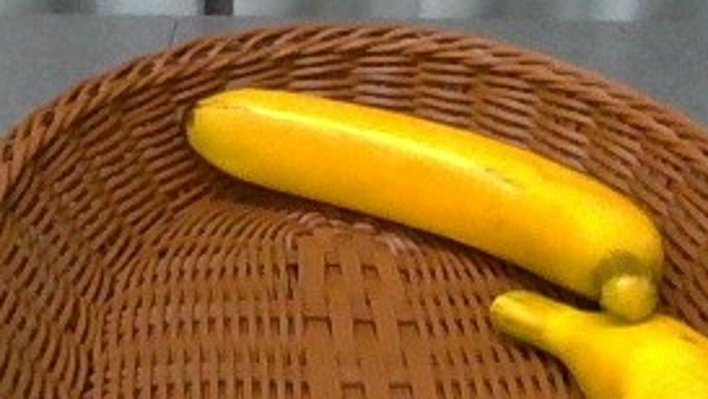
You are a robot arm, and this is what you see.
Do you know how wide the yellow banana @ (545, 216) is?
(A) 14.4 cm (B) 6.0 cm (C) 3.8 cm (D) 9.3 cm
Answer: C
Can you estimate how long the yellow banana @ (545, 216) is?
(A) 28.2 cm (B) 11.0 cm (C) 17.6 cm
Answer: C
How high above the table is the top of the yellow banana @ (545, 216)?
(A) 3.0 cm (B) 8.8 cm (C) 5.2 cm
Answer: C
